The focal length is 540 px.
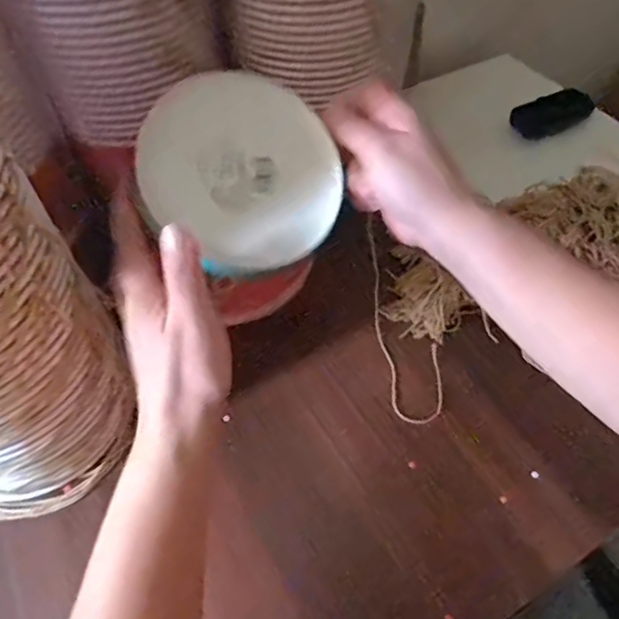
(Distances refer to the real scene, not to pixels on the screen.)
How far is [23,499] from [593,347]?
42.4 cm

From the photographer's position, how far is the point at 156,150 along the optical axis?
13.28 inches

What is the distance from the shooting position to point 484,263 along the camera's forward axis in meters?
0.32

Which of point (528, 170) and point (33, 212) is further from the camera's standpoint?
point (528, 170)

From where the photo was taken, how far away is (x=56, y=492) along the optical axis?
0.43 meters

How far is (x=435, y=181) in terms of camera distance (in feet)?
1.04

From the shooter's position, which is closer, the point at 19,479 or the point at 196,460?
the point at 196,460

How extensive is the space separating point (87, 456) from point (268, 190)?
0.26m

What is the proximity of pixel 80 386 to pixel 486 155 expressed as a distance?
0.58 metres

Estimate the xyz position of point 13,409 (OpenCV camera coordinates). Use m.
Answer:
(-0.187, 0.063, 0.350)

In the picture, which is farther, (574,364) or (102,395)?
(102,395)

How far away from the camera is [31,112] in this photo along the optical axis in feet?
1.44

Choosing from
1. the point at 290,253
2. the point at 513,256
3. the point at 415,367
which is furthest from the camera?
the point at 415,367

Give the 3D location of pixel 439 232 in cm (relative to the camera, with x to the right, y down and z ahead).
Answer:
(8.0, -4.8, 32.4)

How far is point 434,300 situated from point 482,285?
17.5 cm

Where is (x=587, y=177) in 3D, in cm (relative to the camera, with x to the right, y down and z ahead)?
(27.9, -13.3, 52.1)

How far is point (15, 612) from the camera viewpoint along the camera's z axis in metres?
0.38

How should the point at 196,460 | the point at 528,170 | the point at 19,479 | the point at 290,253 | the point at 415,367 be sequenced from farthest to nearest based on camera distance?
the point at 528,170
the point at 415,367
the point at 19,479
the point at 290,253
the point at 196,460

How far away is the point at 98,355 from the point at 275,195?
0.17 m

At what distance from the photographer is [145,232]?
34.1 cm

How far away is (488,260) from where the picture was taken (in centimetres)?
32.0

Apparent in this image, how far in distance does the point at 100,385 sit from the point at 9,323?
10.5 centimetres

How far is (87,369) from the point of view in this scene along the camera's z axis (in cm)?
39.0
